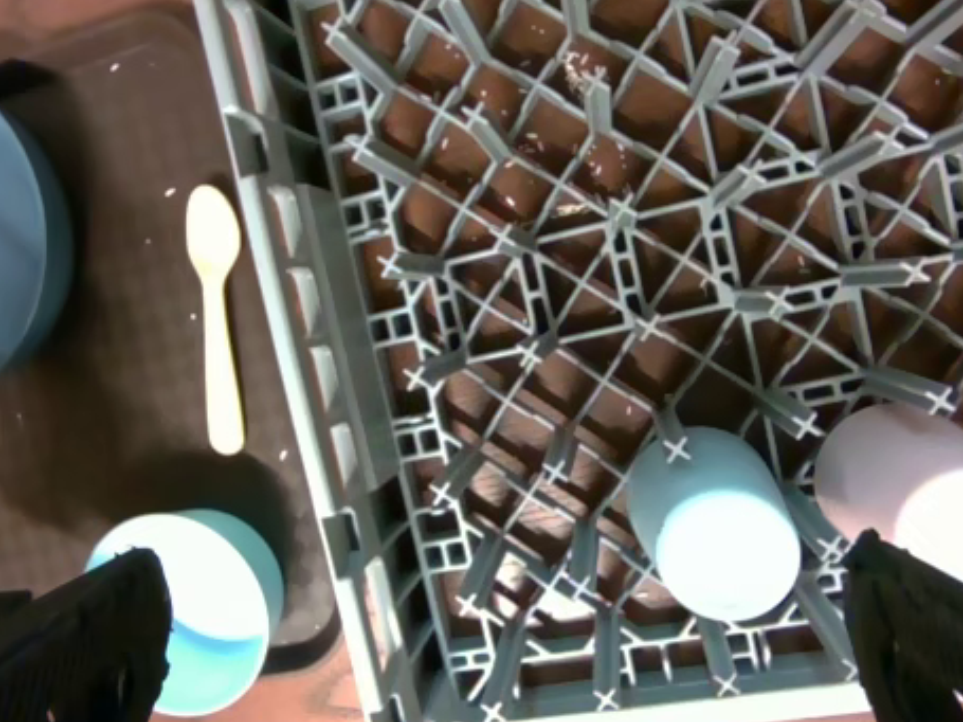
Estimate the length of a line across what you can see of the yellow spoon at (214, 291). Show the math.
True span ≈ 15.9 cm
Edge pixels: (212, 187), (218, 451)
Span in the image = sqrt((218 - 212)^2 + (451 - 187)^2) = 264 px
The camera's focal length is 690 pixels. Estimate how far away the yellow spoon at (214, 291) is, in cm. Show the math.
Distance = focal length * true span / span in the image = 690 * 15.9 / 264 = 41.6 cm
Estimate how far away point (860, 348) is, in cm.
35.0
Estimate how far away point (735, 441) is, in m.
0.340
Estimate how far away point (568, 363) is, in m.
0.385
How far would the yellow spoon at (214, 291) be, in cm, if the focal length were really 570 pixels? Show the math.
Distance = focal length * true span / span in the image = 570 * 15.9 / 264 = 34.3 cm
